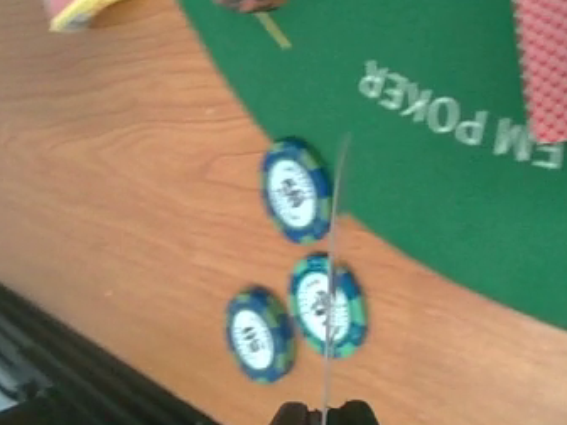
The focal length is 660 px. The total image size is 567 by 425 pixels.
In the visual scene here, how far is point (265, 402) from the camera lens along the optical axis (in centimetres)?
29.5

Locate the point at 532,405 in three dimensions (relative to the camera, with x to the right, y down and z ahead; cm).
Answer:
(7.3, 5.6, 18.9)

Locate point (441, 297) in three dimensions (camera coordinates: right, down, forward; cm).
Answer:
(5.0, 2.7, 20.7)

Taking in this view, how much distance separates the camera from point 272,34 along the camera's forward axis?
0.795ft

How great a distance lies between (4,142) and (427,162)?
1.273 ft

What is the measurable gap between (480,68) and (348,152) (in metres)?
0.06

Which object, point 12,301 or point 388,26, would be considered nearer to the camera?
point 388,26

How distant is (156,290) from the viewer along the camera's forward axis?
1.164ft

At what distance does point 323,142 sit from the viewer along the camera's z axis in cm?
23.3

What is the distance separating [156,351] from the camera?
36.8 centimetres

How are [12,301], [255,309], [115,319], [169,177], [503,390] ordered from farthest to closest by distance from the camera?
1. [12,301]
2. [115,319]
3. [169,177]
4. [255,309]
5. [503,390]

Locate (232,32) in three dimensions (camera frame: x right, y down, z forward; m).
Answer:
(-0.020, -0.071, 0.260)

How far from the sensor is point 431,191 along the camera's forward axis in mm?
200

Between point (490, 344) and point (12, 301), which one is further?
point (12, 301)

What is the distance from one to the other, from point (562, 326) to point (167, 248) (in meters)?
0.21

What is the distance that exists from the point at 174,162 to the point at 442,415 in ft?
0.56

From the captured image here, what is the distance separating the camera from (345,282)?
0.778 feet

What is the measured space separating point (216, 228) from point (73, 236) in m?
0.17

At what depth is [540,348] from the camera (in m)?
0.18

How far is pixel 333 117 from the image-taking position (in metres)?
0.23

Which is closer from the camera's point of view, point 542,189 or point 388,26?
point 542,189

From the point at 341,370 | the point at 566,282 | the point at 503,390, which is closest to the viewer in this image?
the point at 566,282

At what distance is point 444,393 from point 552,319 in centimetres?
5.2
